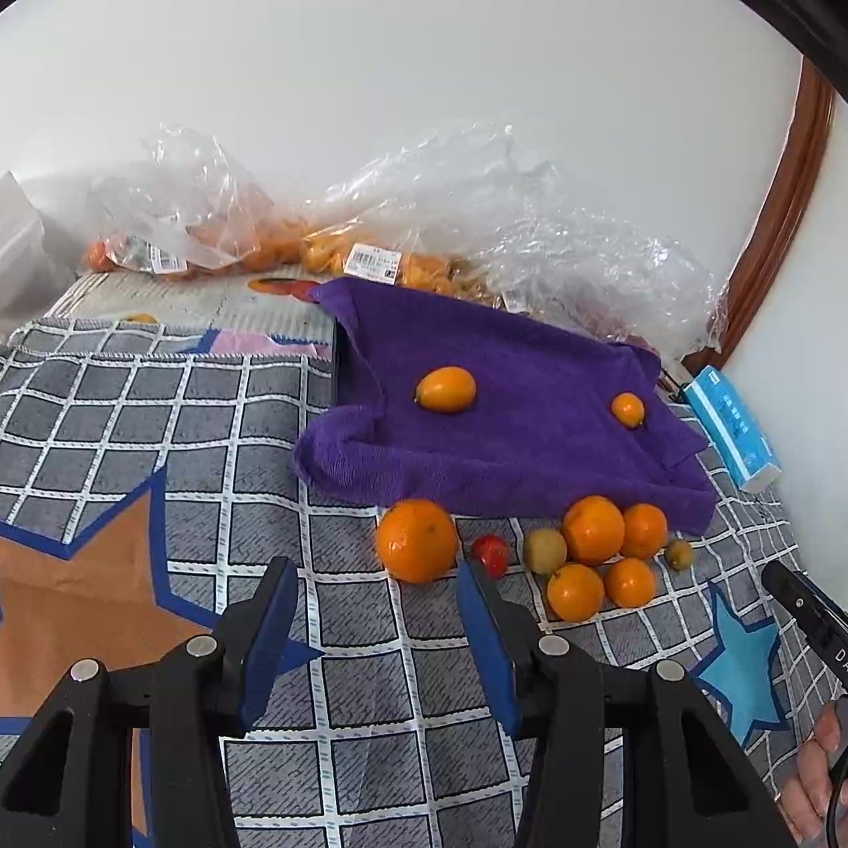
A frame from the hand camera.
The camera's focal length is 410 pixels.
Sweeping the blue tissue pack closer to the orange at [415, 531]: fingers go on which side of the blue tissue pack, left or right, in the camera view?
Right.

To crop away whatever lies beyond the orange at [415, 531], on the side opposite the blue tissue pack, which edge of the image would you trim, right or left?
Left.

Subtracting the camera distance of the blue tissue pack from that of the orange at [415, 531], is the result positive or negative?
Negative.

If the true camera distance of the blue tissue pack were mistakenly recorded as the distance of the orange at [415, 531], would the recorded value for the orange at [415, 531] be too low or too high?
Too high.

